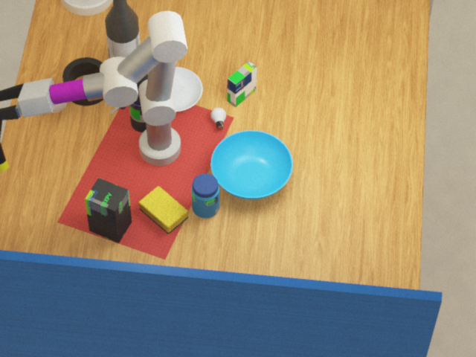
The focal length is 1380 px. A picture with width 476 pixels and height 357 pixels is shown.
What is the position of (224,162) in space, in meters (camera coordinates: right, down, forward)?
(-0.030, -0.036, 3.145)

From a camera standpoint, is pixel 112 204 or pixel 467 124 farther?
pixel 467 124

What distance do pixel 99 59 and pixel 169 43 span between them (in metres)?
0.555

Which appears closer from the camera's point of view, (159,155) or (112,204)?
(112,204)

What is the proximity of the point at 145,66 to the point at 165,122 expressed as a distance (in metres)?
0.209

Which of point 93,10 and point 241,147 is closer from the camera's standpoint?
point 241,147

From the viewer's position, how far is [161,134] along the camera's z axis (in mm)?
3089

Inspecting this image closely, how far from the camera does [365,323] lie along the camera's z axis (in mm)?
2716

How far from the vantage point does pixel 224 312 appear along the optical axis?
2738 mm

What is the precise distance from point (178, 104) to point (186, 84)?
0.200 feet

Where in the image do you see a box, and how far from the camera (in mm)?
[108,210], 2940 mm

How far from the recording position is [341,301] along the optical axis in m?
2.654

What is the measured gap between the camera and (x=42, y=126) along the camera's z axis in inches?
126.61

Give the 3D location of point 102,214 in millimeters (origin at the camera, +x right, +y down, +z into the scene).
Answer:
(-291, 77, 2969)

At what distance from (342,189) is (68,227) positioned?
620mm

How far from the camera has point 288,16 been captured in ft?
11.182

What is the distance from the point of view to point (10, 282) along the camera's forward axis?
8.958ft

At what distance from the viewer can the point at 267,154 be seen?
3161 mm

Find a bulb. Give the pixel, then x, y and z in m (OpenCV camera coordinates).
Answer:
(219, 117), at (-0.044, -0.140, 3.198)
